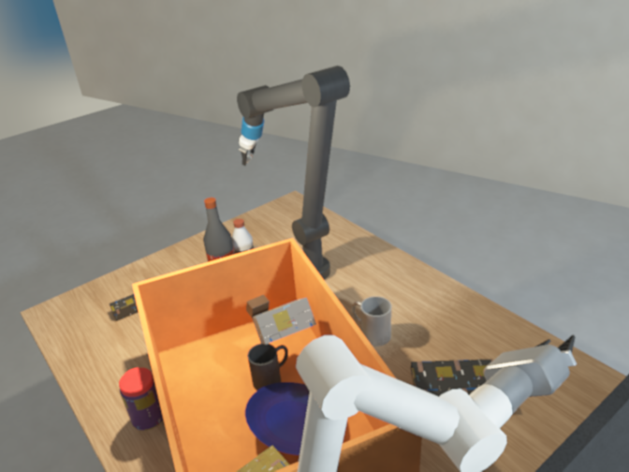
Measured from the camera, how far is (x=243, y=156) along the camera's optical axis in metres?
1.650

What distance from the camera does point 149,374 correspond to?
1.150 metres

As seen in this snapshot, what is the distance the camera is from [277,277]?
1.405 metres

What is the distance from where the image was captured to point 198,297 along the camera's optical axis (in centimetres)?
133.7

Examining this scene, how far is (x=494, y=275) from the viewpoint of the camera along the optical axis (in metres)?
2.771

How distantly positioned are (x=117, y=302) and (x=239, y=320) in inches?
13.85

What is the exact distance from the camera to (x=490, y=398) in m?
0.674

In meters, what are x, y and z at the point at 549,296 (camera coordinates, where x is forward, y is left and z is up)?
(2.617, -1.118, -0.288)

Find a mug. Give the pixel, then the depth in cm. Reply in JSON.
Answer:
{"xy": [268, 370], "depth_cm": 120.6}

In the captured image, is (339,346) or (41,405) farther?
(41,405)

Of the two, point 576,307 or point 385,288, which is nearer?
point 385,288

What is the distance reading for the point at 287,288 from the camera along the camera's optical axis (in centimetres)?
143.8

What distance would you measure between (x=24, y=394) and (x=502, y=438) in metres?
2.255

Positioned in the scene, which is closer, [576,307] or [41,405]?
[41,405]

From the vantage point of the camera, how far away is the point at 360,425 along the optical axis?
1156mm

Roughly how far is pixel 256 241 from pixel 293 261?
0.404 meters

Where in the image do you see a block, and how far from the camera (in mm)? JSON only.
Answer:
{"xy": [257, 305], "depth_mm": 1227}

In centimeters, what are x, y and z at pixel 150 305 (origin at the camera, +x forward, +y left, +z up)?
(129.3, 39.2, -16.6)

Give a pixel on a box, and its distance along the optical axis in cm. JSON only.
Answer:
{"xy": [284, 320], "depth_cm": 120.0}

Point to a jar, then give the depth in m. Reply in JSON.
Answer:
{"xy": [140, 398], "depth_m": 1.122}

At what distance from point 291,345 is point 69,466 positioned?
3.952 feet
